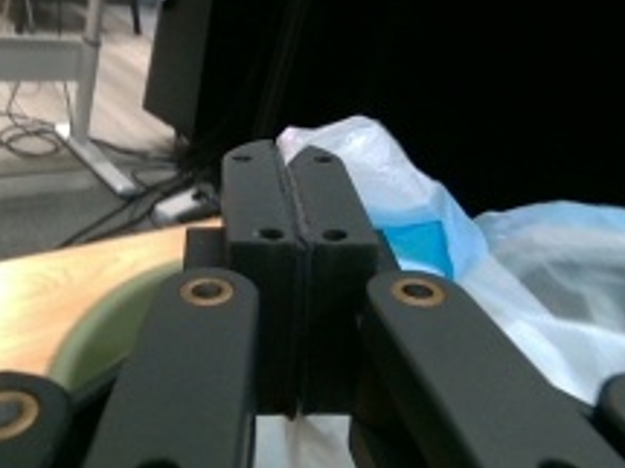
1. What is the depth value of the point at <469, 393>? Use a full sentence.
Looking through the camera, the point at <469, 393> is about 0.2 ft away.
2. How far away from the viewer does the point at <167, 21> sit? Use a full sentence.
Relative to the camera, the point at <167, 21> sits at a depth of 6.8 ft.
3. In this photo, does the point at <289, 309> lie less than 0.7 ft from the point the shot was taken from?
yes
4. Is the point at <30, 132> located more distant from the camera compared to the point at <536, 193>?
yes
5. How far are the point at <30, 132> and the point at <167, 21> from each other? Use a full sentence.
The distance separating the point at <30, 132> and the point at <167, 21> is roughly 2.0 ft.
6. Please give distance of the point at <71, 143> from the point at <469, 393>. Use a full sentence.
Between the point at <71, 143> and the point at <469, 393>, the distance is 7.3 ft.
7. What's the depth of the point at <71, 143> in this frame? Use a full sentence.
From the lens, the point at <71, 143> is about 6.9 ft away.
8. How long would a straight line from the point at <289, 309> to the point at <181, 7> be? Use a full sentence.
Between the point at <289, 309> and the point at <181, 7>, the distance is 6.7 ft.
